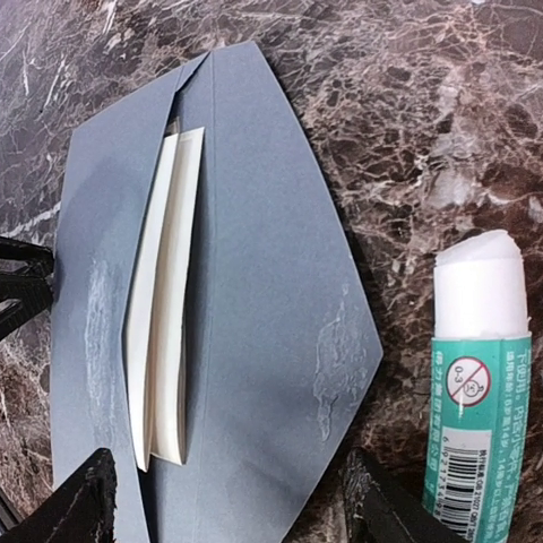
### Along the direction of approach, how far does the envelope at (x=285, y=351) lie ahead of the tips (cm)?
Around 2.7 cm

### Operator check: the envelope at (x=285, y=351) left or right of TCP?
Right

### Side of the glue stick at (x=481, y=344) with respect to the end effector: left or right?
Right

